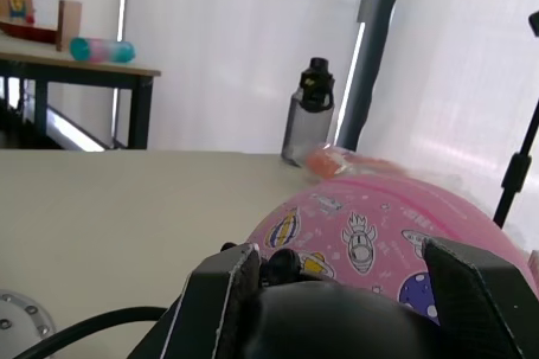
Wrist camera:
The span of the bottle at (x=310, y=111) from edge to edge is 8.5 centimetres.
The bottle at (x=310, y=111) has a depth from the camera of 89.6 centimetres.
